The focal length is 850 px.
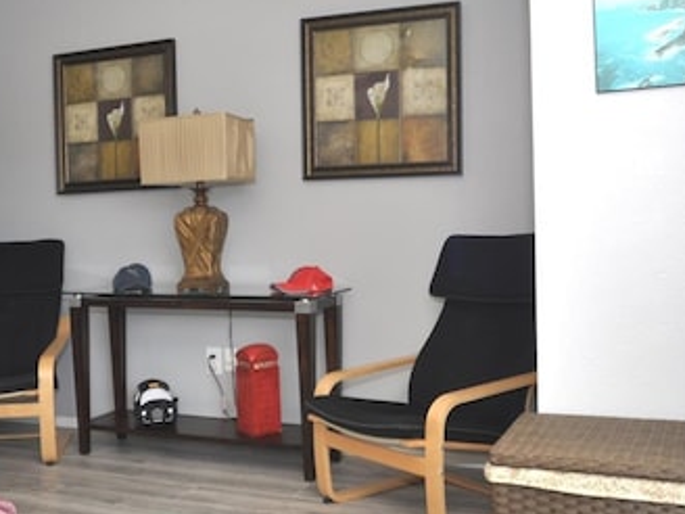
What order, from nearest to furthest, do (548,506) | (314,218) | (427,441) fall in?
(548,506) < (427,441) < (314,218)

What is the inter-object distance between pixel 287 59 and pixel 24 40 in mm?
1598

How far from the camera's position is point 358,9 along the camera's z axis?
385 centimetres

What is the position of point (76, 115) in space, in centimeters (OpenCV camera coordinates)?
(-139, -74, 443)

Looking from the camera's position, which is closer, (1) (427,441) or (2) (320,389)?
(1) (427,441)

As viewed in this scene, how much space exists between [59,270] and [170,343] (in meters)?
0.66

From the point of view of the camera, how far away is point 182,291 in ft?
12.5

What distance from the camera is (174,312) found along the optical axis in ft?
13.9

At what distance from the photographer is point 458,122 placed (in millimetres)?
3669

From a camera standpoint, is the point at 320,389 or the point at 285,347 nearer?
the point at 320,389

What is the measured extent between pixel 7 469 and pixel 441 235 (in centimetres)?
218

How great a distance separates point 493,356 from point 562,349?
143 cm

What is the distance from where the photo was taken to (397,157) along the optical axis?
3775 mm

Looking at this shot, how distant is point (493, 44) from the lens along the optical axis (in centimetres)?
363

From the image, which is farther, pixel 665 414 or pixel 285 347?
pixel 285 347

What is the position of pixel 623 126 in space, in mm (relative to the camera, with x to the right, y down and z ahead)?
(569, -265, 1757)

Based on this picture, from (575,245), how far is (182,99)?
2.81 m

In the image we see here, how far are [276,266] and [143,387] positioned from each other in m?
0.87

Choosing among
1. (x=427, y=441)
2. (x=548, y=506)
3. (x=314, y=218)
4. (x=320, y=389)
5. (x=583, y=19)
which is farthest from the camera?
(x=314, y=218)

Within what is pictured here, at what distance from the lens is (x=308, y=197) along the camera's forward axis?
395 cm

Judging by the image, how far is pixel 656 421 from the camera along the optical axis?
68.7 inches

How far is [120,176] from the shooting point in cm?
432

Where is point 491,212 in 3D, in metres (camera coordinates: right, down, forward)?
(0.63, -0.19, 3.66)
